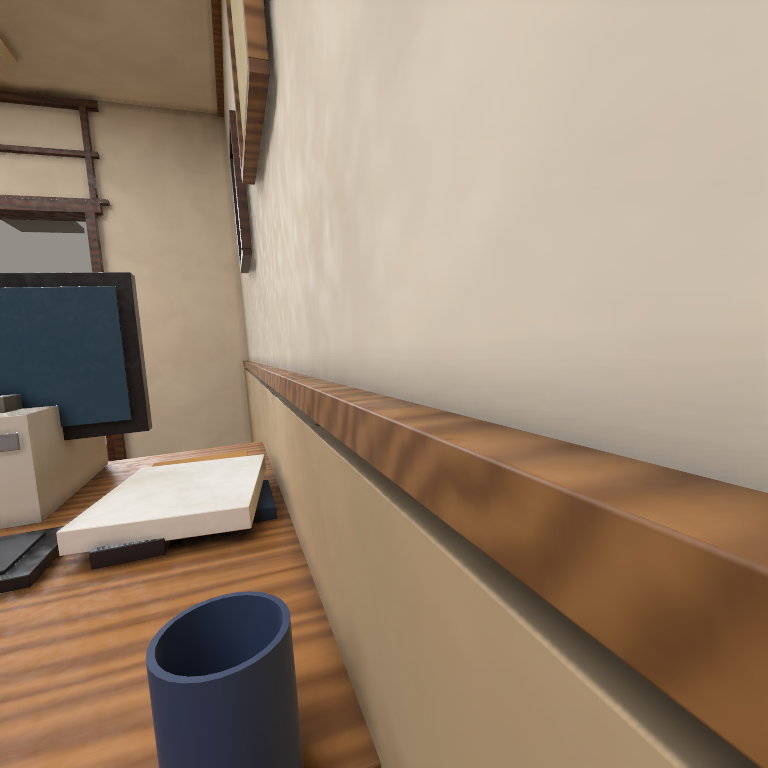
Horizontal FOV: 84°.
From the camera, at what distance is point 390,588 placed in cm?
29.9

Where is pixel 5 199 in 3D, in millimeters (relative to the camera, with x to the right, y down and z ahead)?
(-2534, -1235, 2839)

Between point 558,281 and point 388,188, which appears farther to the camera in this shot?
point 388,188

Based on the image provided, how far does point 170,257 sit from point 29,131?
45.43 inches

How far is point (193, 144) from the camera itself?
10.665 ft

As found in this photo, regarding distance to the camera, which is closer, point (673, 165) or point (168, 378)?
point (673, 165)

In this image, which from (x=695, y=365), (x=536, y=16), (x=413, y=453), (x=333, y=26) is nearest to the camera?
(x=695, y=365)

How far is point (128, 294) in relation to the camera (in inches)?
47.66

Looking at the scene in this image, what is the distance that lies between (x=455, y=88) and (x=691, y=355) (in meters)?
0.184

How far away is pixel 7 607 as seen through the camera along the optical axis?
65.5 cm

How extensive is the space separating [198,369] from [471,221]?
3.488 m

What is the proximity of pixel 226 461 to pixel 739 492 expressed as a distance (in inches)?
47.59

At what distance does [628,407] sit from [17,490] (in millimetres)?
1282

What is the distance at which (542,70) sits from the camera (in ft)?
0.534

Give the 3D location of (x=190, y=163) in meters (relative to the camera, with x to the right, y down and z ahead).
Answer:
(-1.483, -1.690, 3.252)

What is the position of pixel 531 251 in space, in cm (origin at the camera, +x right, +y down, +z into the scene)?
(6.2, -5.6, 17.8)

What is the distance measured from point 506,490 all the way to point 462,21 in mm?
224

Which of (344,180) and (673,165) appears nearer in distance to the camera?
(673,165)

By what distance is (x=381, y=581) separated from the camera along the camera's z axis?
318 mm

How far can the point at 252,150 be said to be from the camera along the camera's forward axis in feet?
3.407

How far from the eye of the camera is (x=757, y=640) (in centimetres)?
7.6

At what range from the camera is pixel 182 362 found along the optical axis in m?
3.318

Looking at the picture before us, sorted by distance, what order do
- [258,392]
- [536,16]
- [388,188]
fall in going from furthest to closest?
[258,392] > [388,188] > [536,16]
